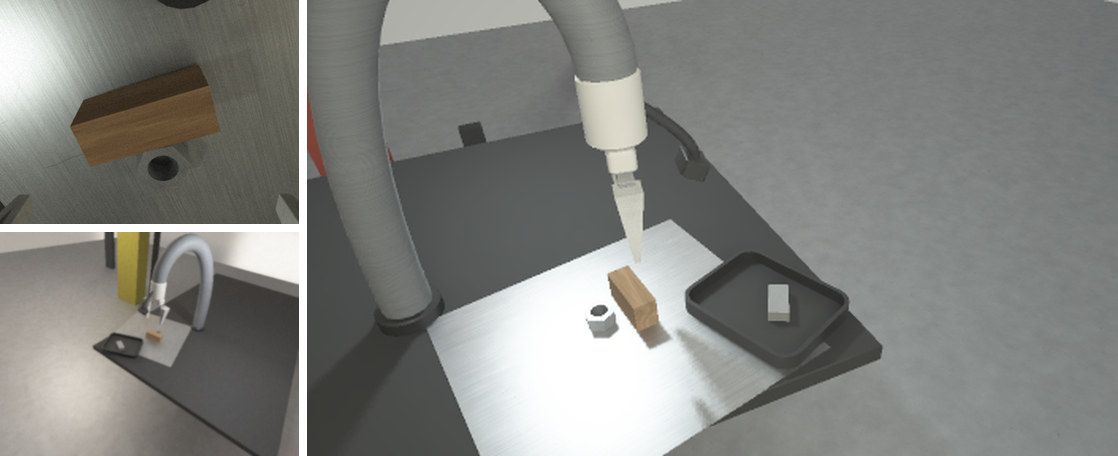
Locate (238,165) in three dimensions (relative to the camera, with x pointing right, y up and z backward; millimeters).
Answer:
(77, -47, -252)

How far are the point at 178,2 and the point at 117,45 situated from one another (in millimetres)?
55

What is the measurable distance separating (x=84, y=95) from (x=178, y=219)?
15.1 centimetres

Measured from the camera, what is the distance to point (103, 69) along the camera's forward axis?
8.45 inches

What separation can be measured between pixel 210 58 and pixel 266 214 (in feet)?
0.547

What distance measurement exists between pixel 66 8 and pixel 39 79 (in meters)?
0.057

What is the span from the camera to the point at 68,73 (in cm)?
21.6

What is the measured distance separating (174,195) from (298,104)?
132 mm

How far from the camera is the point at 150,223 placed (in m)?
0.283

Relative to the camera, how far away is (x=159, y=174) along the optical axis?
24.2 cm

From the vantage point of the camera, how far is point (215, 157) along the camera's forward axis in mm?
249

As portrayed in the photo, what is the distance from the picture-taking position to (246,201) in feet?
0.888

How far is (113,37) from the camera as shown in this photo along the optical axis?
20.4 cm

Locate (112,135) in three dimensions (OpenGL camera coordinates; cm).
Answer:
(-2.4, -1.5, -19.0)

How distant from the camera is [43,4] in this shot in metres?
0.194

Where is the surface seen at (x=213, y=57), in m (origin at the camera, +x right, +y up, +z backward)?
(0.046, 0.039, -0.210)

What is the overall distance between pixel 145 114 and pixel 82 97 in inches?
2.56

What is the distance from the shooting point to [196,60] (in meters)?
0.211
